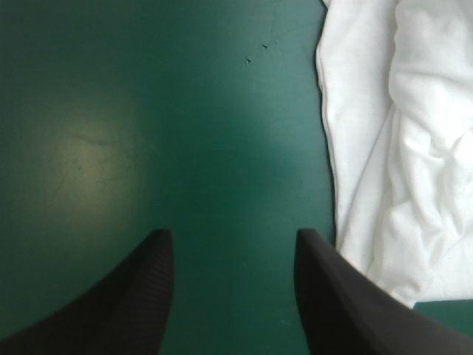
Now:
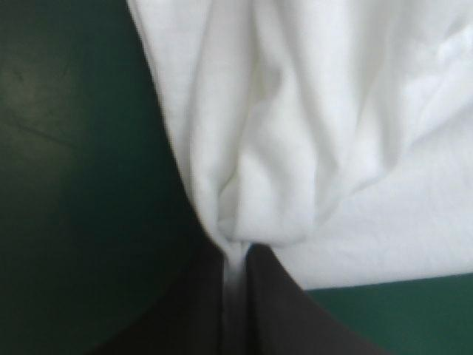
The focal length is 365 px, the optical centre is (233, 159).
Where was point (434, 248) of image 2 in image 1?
[463, 285]
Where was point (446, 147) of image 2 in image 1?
[466, 234]
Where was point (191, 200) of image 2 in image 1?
[346, 249]
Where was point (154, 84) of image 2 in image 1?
[334, 197]
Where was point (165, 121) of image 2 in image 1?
[338, 213]
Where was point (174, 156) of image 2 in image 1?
[340, 229]
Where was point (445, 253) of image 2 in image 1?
[469, 288]
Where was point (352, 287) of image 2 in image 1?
[421, 303]
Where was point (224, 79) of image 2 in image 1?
[365, 197]
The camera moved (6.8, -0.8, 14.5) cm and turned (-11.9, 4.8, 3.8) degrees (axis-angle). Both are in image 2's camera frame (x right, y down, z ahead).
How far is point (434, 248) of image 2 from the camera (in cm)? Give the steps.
Match in image 1: (463, 285)
Lens distortion: small
With the camera's turn undone = (463, 285) rotated by (11.9, -4.8, -3.8) degrees = (418, 188)
Shift in y = 188 - 248 = -60 px
Pixels from centre = 188 - 159 = 29 px
Depth = (focal length * move down - pixels from centre * move ahead) / shift = (365 * (-0.8) - 29 * 14.5) / (-60) = (-292 - 420.5) / (-60) = -712.5 / (-60) = 11.9 cm
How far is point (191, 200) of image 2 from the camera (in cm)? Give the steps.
Match in image 1: (346, 249)
Lens distortion: small
With the camera's turn undone = (346, 249) rotated by (11.9, -4.8, -3.8) degrees = (314, 164)
Shift in x = 314 - 191 = 123 px
Pixels from centre = 314 - 233 = 81 px
Depth = (focal length * move right - pixels from centre * move ahead) / shift = (365 * 6.8 - 81 * 14.5) / 123 = (2482 - 1174.5) / 123 = 1307.5 / 123 = 10.6 cm
